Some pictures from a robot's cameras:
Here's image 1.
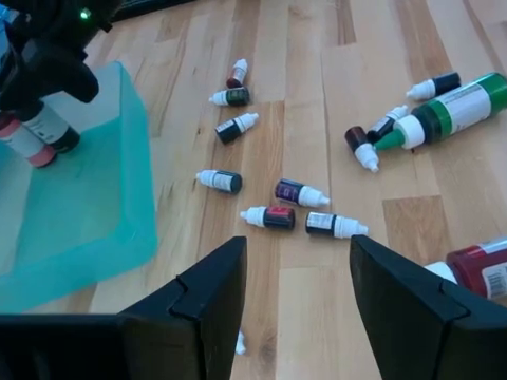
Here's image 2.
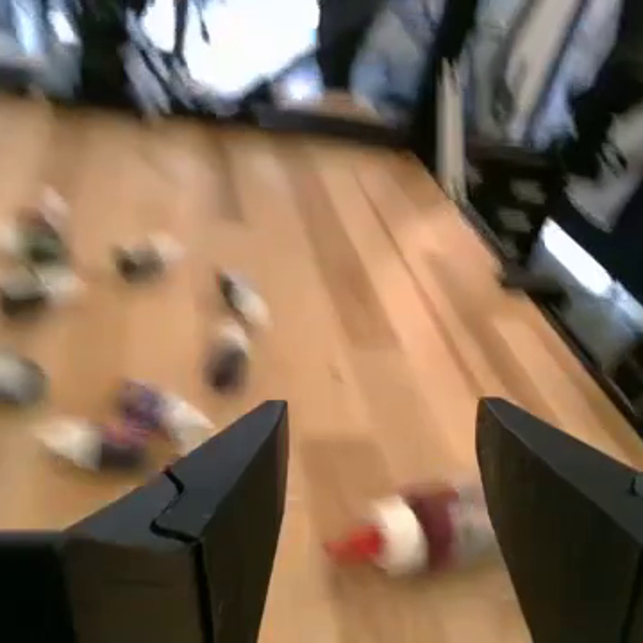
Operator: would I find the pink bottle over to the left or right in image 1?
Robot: left
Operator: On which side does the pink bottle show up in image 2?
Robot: right
